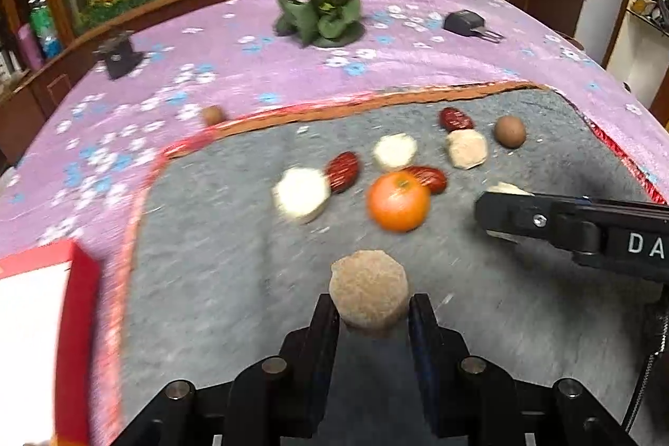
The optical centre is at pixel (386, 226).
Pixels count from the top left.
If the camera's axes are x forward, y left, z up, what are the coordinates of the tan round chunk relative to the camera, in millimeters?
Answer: (105, 1, -24)
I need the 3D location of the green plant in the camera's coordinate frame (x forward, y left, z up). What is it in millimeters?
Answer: (349, 61, 255)
